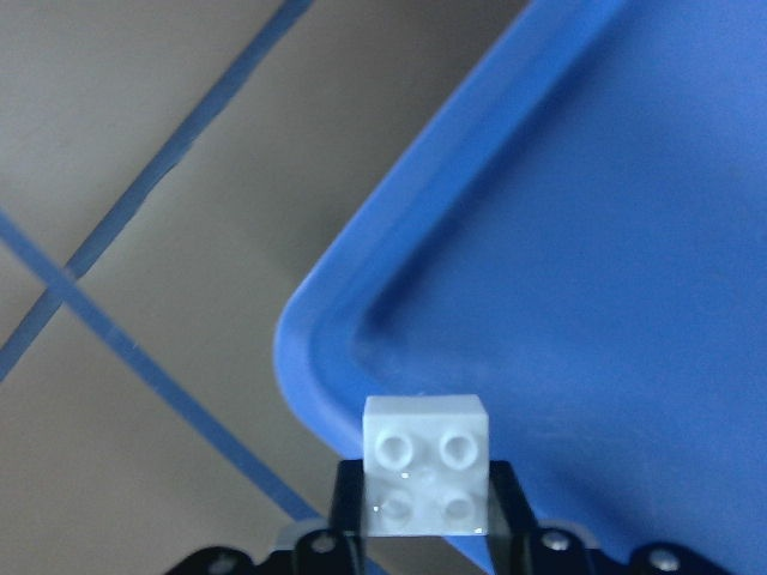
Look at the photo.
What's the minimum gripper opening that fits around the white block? About 32 mm
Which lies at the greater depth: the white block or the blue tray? The blue tray
